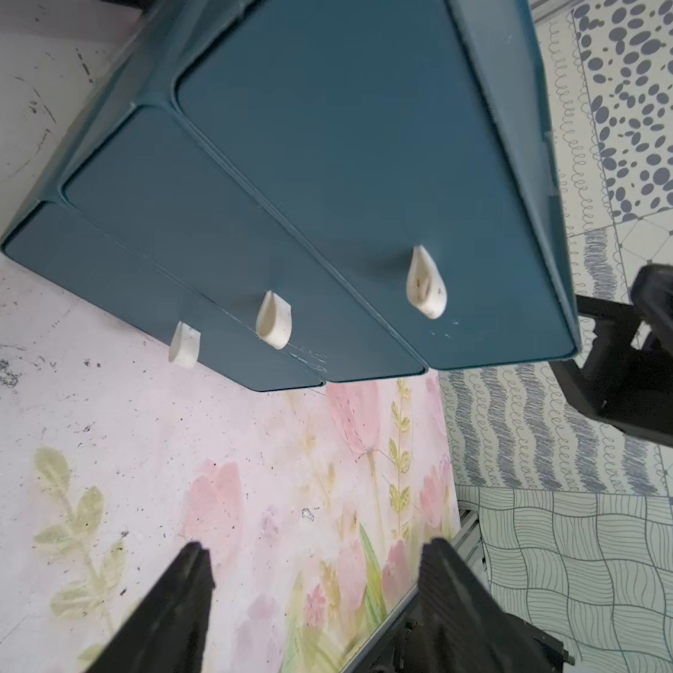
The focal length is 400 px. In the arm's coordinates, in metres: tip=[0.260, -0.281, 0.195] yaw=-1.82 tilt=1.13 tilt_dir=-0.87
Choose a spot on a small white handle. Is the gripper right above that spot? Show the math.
Small white handle: pixel (425, 291)
Where the gripper would land: (42, 529)
Error right in the image ≈ 0.039 m
Error up in the image ≈ 0.078 m
Image right, in the arm's axes = (cos(yaw), sin(yaw)) = (cos(-1.82), sin(-1.82)) = (-0.247, -0.969)
Image up, in the arm's axes = (-sin(yaw), cos(yaw)) = (0.969, -0.247)
Move = error right × image right + error up × image up = 0.039 × (-0.247, -0.969) + 0.078 × (0.969, -0.247) = (0.066, -0.057) m
Target = tip + move = (0.260, -0.281) + (0.066, -0.057) = (0.326, -0.338) m
Length of the move = √(0.066² + (-0.057)²) = 0.087 m
Lined up (within 0.02 m)? 0.087 ≥ 0.02, so no
